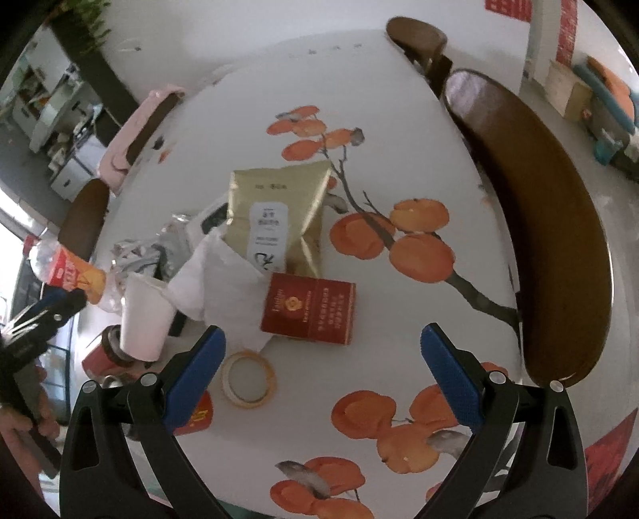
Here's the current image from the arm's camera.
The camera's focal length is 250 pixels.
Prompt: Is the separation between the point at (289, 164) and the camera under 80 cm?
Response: Yes.

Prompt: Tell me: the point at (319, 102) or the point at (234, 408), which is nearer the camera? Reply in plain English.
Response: The point at (234, 408) is the nearer one.

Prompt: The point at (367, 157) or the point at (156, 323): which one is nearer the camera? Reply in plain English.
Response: The point at (156, 323) is nearer.

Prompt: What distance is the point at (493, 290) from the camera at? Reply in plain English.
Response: Around 20.0 cm.

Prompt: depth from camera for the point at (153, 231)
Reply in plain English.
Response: Somewhere near 34.7 cm.

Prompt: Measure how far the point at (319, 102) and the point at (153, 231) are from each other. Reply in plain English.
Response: Around 37.7 cm, point to point.

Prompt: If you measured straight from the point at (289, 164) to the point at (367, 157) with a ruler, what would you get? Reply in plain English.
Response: The distance is about 10.9 cm.

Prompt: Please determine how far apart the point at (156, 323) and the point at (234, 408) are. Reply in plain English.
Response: Close to 11.9 cm.

